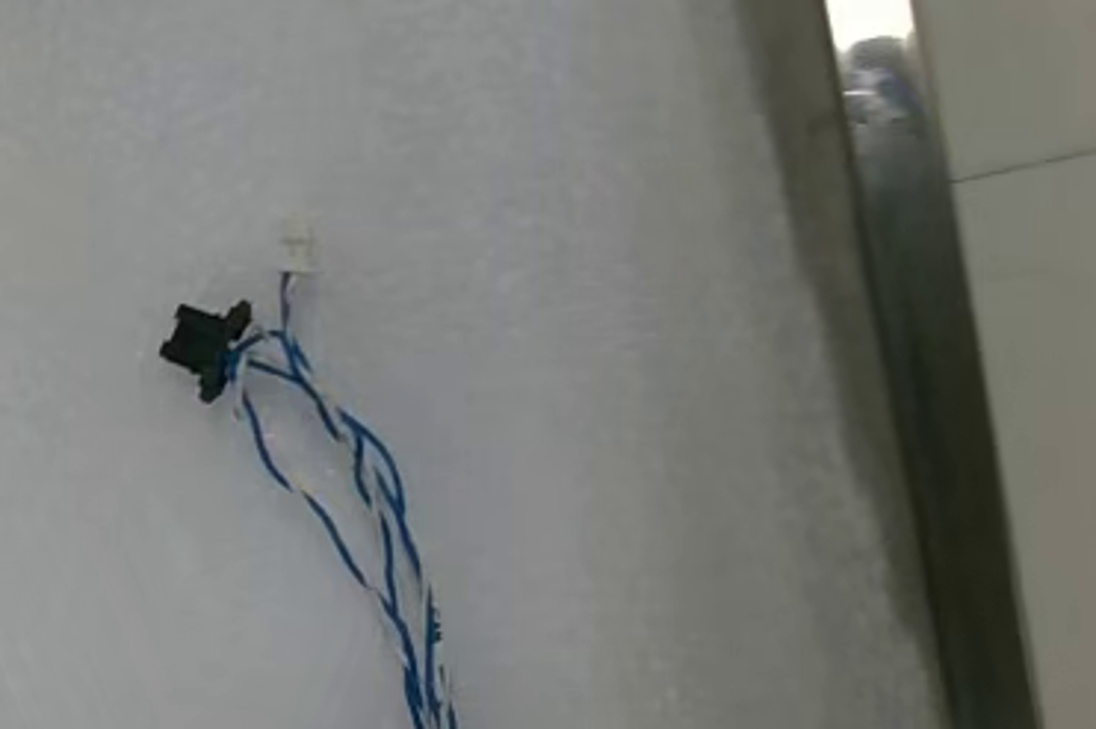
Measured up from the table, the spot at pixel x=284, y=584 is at 0 inches.
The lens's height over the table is 7 inches.
